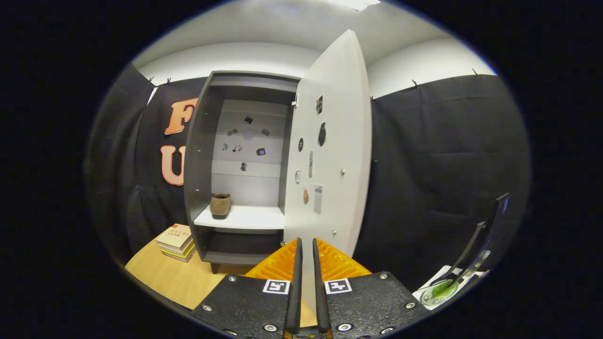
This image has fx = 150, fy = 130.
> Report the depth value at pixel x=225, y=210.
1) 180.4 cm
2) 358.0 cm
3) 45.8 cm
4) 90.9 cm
3) 45.8 cm
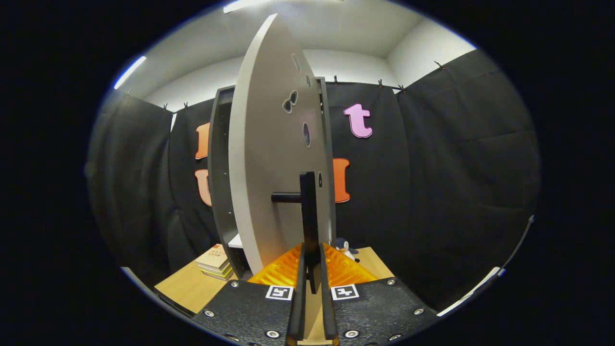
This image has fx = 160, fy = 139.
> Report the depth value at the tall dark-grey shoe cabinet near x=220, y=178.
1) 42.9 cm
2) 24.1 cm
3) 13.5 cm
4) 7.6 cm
1) 42.9 cm
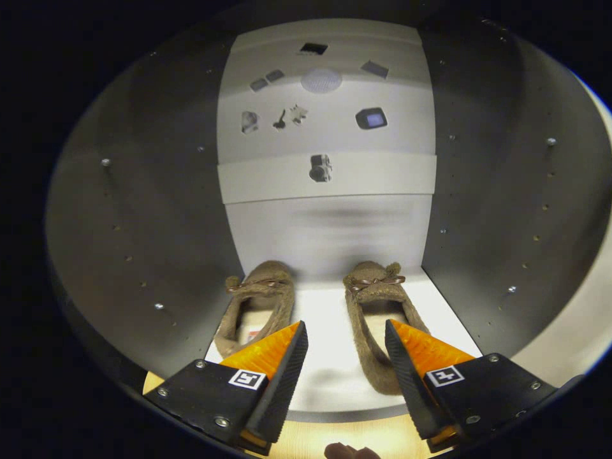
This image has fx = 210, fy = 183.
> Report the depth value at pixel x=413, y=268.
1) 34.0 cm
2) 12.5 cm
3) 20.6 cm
1) 34.0 cm
